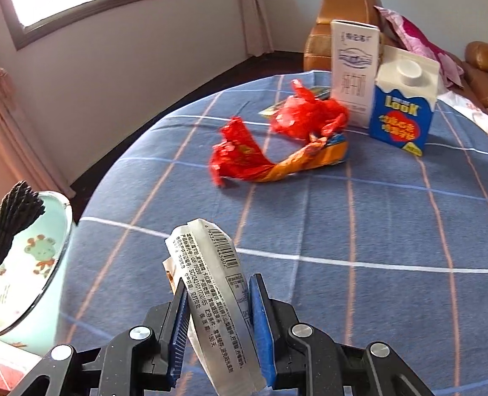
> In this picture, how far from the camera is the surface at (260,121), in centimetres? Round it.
33
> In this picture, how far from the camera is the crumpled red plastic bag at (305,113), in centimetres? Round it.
26
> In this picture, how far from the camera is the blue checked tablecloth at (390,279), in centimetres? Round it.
16
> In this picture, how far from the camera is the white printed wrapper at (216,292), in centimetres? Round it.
11
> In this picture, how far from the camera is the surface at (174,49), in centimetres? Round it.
150
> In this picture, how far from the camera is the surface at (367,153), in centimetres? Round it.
27
